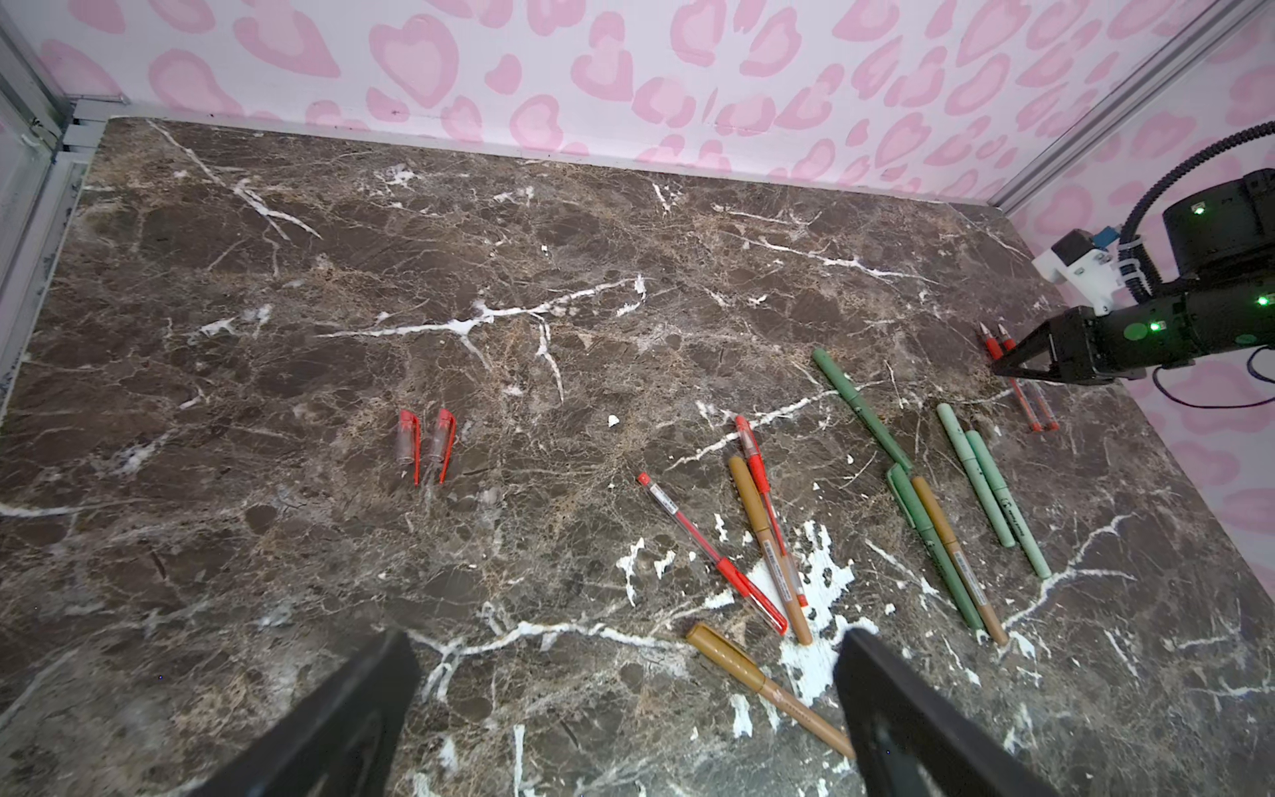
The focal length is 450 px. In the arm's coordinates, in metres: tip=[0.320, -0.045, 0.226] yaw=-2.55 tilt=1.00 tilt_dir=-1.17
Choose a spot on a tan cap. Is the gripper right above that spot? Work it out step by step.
Tan cap: pixel (724, 656)
Where the gripper would land: (520, 661)
Error right in the image: about 0.135 m
Error up in the image: about 0.001 m
Image right, in the arm's axes = (cos(yaw), sin(yaw)) = (cos(-2.55), sin(-2.55)) = (-0.830, -0.558)
Image up, in the arm's axes = (-sin(yaw), cos(yaw)) = (0.558, -0.830)
Move = error right * image right + error up * image up = 0.135 * (-0.830, -0.558) + 0.001 * (0.558, -0.830) = (-0.111, -0.076) m
New position = tip + move = (0.320, -0.045) + (-0.111, -0.076) = (0.209, -0.121) m
Distance to move = sqrt((-0.111)^2 + (-0.076)^2) = 0.135 m
Lined up (within 0.02 m)? 0.135 >= 0.02, so no
